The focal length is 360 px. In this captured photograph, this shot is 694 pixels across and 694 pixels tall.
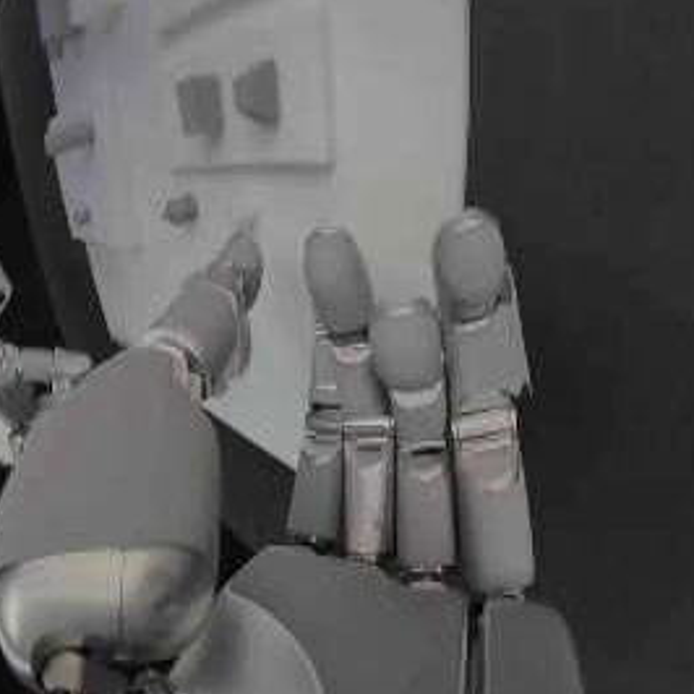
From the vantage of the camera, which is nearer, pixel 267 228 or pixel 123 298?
pixel 267 228

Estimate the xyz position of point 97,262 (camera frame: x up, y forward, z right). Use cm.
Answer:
(7.4, 30.6, -25.9)

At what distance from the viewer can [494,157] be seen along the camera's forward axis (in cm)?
11.1

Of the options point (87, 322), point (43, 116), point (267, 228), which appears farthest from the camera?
point (87, 322)

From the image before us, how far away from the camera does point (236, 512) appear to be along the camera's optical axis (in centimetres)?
34.7

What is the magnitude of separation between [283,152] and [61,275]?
1.670 ft

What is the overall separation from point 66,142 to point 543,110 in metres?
0.280

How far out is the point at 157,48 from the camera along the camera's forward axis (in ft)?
0.514

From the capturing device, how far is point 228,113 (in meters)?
0.144

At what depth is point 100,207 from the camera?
23.9cm

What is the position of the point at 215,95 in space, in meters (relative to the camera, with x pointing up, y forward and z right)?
(0.093, 0.138, -0.057)

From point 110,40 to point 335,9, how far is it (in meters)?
0.182

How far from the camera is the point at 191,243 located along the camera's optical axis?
0.207m

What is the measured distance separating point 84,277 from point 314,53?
40.2 cm

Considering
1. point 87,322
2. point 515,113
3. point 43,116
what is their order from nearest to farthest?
point 515,113
point 43,116
point 87,322

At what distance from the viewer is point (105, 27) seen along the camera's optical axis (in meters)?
0.170

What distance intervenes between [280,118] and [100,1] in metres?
0.160

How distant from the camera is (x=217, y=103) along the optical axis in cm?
14.0

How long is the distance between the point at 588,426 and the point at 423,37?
0.427 ft

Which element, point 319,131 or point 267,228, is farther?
point 267,228

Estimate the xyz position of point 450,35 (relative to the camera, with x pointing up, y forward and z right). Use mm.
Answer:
(81, 99, 37)

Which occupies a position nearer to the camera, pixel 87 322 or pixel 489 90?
pixel 489 90

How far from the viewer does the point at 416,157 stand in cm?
12.2
